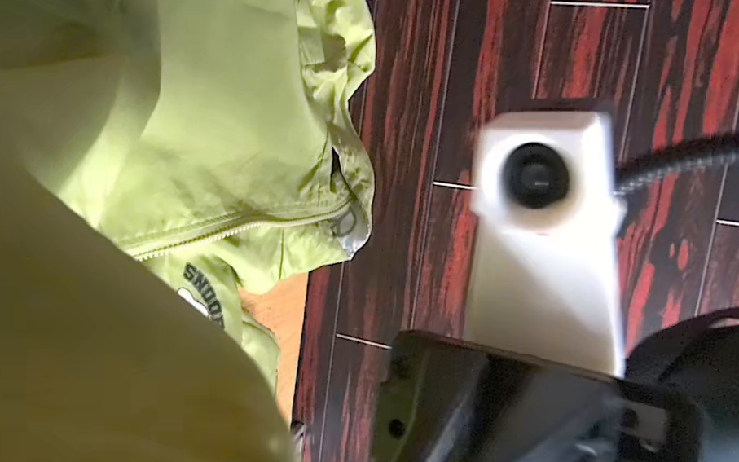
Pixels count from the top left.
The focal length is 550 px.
Depth reading at the surface at column 208, row 60?
a. 54.3 centimetres
b. 30.3 centimetres
c. 97.5 centimetres
b.
please estimate depth for the surface at column 33, row 5
a. 19.3 centimetres
b. 80.4 centimetres
c. 164.1 centimetres
d. 39.3 centimetres
a.
What depth would a depth sensor at the camera report for the surface at column 327, row 379?
a. 81.4 centimetres
b. 52.8 centimetres
a.
Work out how far the surface at column 329, row 11 is from the camera's viewpoint.
a. 109.0 centimetres
b. 54.2 centimetres
c. 27.0 centimetres
b.
Quick one: depth of the surface at column 591, row 350?
a. 10.0 centimetres
b. 18.5 centimetres
b.
How much distance lies between the surface at column 327, row 379 and the surface at column 524, row 163, point to point?
a. 69.1 centimetres
b. 148.5 centimetres
a.
What distance separates the surface at column 524, row 163 from the camera?
a. 17.2 centimetres
b. 8.9 centimetres
a.
The surface at column 404, row 131 is how far from the camera?
a. 77.2 centimetres
b. 53.1 centimetres
a.
